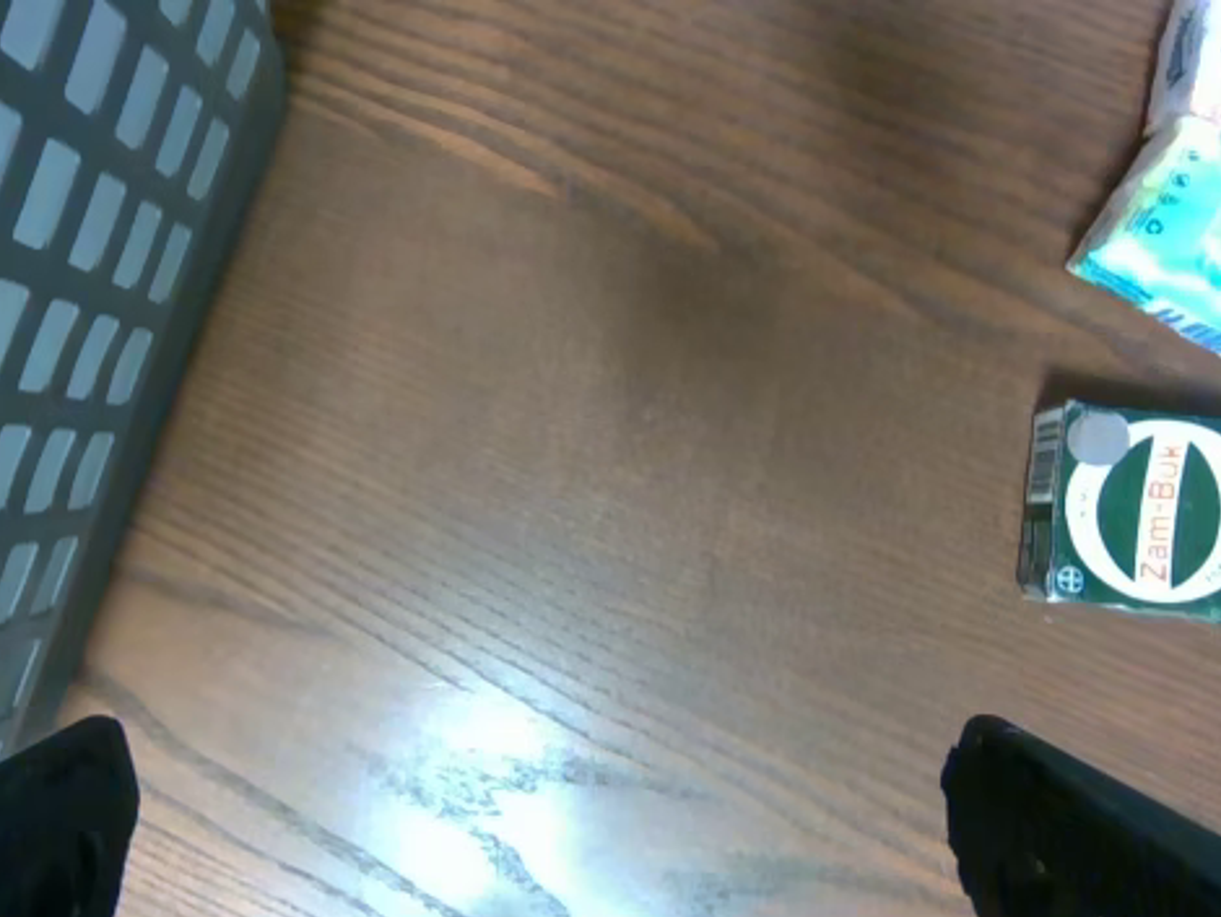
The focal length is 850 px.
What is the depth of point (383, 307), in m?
0.316
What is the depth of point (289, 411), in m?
0.318
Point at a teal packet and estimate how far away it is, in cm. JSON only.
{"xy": [1219, 242], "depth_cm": 25.5}
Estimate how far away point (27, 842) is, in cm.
7.6
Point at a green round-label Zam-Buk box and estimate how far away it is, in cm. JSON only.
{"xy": [1152, 481], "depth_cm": 25.7}
